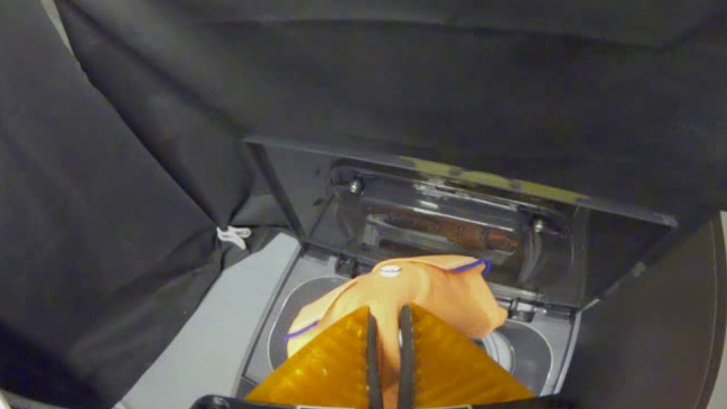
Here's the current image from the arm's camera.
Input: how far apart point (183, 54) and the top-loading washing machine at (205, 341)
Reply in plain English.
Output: Straight-line distance, point (183, 54) to the top-loading washing machine at (205, 341): 120.2 centimetres.
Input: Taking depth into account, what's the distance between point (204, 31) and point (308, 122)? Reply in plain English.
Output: The distance of point (204, 31) from point (308, 122) is about 32.2 centimetres.
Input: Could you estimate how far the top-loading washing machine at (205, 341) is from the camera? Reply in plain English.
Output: Relative to the camera, the top-loading washing machine at (205, 341) sits at a depth of 126.2 centimetres.
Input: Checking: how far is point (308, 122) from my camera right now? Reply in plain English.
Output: Seen from the camera, point (308, 122) lies at a depth of 76.7 centimetres.
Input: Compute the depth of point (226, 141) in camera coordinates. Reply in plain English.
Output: Measured from the camera, point (226, 141) is 96.2 centimetres away.
